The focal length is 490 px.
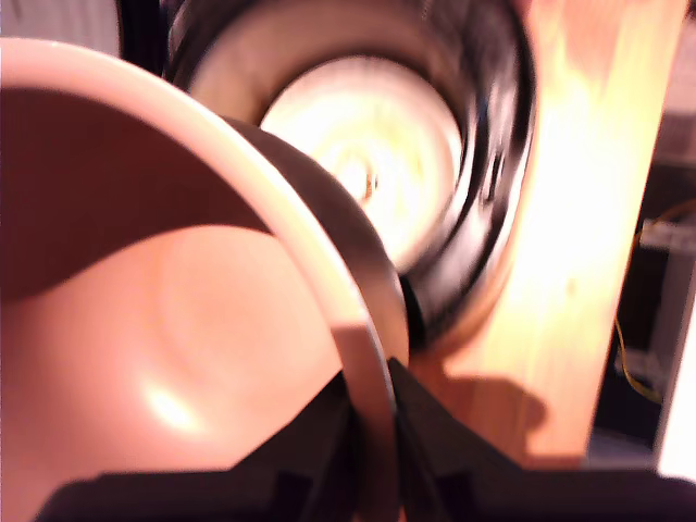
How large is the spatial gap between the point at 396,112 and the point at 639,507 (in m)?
0.376

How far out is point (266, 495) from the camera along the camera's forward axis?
0.185 ft

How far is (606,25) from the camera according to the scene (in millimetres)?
369

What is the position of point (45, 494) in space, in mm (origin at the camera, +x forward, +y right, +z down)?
(159, -99, 76)

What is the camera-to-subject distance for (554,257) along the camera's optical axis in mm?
371

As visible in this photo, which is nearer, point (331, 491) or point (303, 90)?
point (331, 491)

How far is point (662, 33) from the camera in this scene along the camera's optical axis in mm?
358

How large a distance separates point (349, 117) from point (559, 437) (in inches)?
11.64

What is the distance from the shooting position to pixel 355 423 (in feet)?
0.347

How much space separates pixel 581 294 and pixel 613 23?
20.3 cm

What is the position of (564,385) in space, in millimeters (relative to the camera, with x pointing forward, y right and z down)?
(363, 156, 93)

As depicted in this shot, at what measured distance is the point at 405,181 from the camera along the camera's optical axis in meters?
0.393

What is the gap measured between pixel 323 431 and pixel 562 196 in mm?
333

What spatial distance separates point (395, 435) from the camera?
0.103m

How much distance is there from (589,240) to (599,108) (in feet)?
0.325

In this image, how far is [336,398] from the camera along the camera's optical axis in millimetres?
106

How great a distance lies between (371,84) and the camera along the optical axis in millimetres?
405

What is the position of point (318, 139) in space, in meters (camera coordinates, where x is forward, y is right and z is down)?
(0.415, -0.028, -0.101)

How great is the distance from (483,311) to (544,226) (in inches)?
3.11

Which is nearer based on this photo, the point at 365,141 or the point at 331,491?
the point at 331,491

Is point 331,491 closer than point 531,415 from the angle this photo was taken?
Yes
